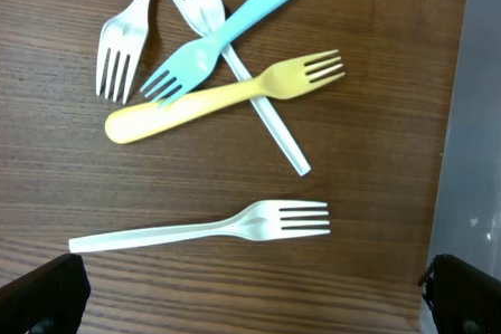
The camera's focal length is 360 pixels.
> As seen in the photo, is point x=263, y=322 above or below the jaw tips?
Below
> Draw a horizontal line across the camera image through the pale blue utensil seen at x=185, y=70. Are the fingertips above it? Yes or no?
No
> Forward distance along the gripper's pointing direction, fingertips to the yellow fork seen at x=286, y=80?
Roughly 16.4 cm
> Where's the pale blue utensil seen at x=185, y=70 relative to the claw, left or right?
Left
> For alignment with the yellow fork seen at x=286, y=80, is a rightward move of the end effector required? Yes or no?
Yes
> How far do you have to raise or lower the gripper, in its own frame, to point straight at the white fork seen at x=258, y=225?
8.2 cm down
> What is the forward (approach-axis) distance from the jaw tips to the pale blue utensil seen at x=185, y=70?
Roughly 15.7 cm
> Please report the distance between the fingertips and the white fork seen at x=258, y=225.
Roughly 14.7 cm
